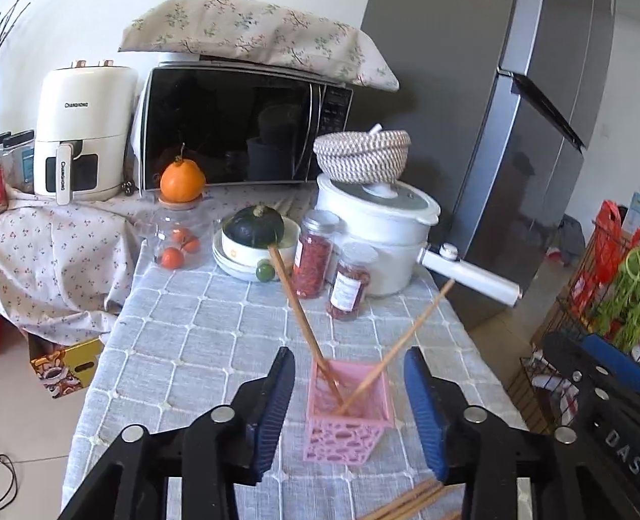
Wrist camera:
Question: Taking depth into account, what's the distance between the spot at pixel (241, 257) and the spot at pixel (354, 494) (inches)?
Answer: 15.5 inches.

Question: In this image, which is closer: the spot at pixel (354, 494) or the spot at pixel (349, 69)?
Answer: The spot at pixel (354, 494).

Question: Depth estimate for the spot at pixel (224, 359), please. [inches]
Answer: 15.3 inches.

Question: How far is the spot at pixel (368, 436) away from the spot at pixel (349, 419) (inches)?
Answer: 1.5 inches.

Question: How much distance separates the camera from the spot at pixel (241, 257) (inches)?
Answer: 20.2 inches.

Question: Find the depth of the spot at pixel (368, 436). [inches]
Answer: 10.0 inches.

